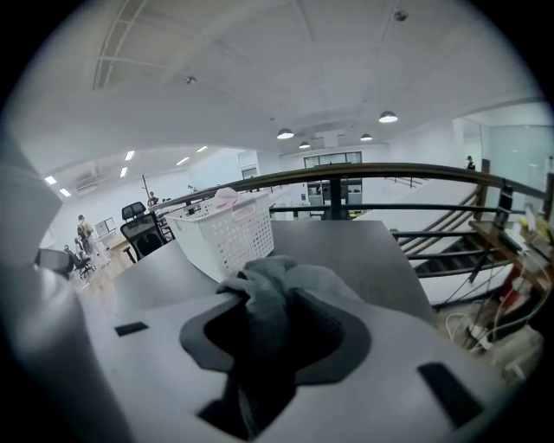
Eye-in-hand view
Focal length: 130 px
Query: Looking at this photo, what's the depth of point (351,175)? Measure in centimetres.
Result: Approximately 60.1 cm.
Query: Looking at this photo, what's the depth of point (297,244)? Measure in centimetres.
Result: Approximately 49.4 cm.
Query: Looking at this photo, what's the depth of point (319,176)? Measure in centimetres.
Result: Approximately 67.0 cm.
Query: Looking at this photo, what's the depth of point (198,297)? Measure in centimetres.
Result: Approximately 30.5 cm.
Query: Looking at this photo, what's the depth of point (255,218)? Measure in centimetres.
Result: Approximately 37.1 cm.
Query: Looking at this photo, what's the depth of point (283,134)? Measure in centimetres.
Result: Approximately 345.3 cm.
